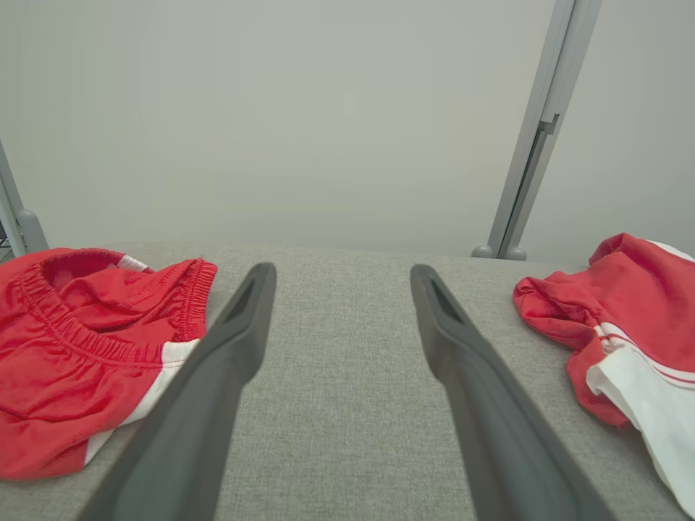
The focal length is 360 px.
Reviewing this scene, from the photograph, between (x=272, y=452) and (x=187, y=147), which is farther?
(x=187, y=147)

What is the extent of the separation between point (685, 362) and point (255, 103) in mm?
637

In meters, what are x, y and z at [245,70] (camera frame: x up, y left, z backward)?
(0.314, 0.169, -0.573)

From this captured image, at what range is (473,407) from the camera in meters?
0.07

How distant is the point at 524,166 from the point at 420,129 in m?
0.21

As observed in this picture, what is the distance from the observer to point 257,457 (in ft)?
0.64

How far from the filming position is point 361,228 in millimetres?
707

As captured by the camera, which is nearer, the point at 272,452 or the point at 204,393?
the point at 204,393

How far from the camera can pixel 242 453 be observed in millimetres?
195

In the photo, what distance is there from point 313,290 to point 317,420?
13.8 cm

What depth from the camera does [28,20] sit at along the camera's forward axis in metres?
0.55

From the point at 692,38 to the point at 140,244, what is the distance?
0.86 m

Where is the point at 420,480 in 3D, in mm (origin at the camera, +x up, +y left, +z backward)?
(-117, -39, -186)

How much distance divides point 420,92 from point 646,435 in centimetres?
54.0

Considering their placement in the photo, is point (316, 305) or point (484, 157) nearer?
point (316, 305)

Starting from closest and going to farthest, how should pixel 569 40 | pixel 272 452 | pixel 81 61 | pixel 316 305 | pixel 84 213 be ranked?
pixel 272 452
pixel 316 305
pixel 569 40
pixel 81 61
pixel 84 213

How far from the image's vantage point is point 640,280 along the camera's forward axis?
29.6 centimetres

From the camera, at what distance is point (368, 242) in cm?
71.8

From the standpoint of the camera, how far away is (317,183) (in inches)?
26.18

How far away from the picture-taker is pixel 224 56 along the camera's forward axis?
0.56 metres

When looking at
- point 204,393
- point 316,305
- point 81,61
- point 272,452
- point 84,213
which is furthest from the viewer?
point 84,213

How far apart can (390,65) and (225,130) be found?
12.07 inches

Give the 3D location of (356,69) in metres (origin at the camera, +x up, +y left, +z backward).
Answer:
(0.310, -0.014, -0.562)
